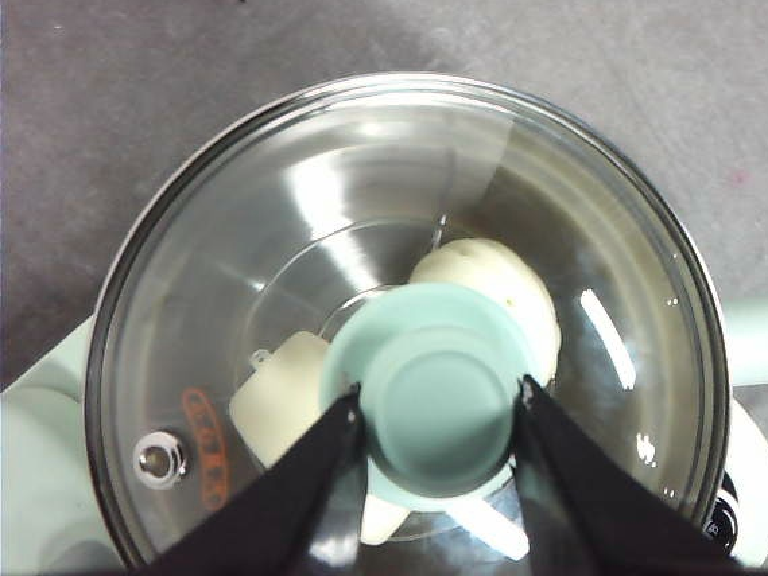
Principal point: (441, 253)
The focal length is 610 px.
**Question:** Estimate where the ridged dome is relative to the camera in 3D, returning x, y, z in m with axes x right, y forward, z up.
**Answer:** [0.015, 0.175, -0.007]

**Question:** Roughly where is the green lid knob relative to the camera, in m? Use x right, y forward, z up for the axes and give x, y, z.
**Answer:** [0.000, 0.106, -0.020]

